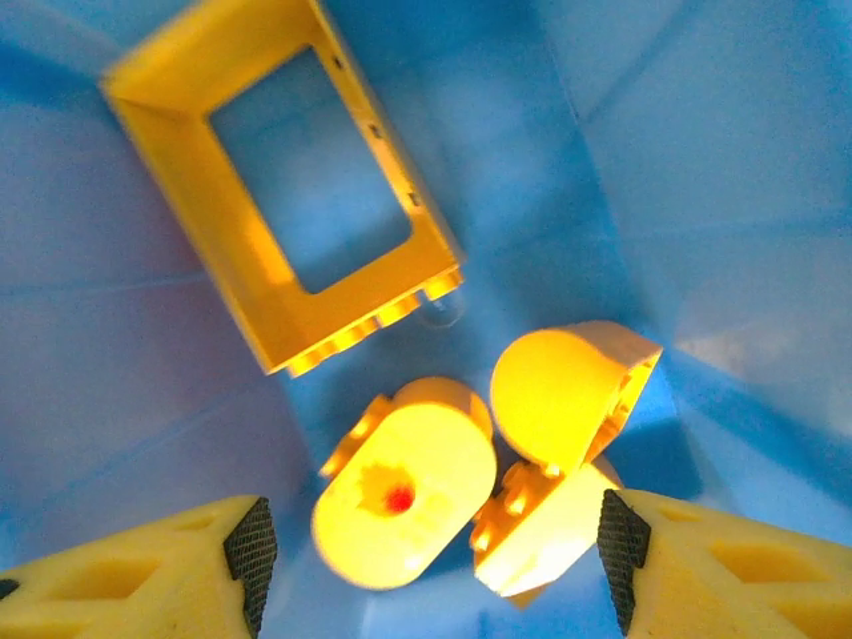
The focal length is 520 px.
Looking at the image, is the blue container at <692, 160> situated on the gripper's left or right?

My answer: right.

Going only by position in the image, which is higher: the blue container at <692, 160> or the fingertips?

The blue container at <692, 160> is higher in the image.

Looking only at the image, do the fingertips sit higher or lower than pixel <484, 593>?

The fingertips are higher in the image.

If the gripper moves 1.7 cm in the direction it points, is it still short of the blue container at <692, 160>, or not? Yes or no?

Yes

